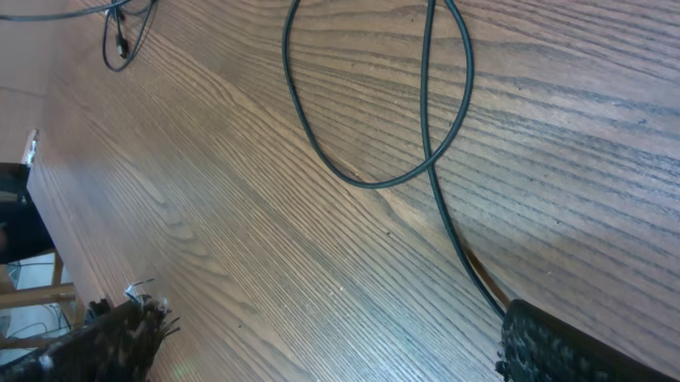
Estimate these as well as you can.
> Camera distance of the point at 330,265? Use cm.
Looks like 27.1cm.
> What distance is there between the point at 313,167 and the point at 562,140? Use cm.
My estimate is 17.1cm.
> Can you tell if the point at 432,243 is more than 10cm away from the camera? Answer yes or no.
Yes.
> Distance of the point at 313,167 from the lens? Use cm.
Close to 28.2cm.
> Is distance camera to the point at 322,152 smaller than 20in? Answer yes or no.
Yes.
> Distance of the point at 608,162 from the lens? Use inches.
Around 6.9in.
